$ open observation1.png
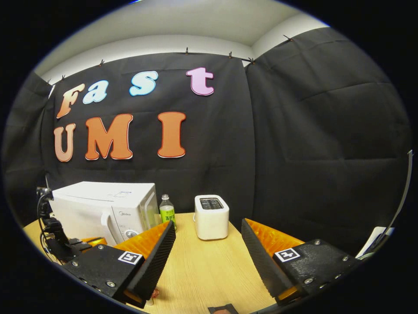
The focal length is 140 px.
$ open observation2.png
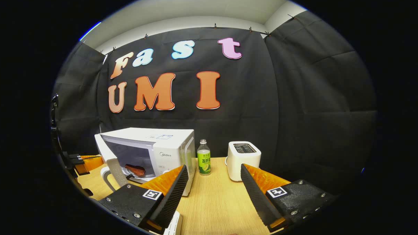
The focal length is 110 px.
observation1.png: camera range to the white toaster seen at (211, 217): 18.2 in
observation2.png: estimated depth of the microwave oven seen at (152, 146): 12.4 in
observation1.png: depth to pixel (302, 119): 25.3 in
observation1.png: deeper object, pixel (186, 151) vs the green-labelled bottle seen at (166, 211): pixel (186, 151)
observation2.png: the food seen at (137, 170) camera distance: 14.4 in
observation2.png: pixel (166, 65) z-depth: 30.2 in
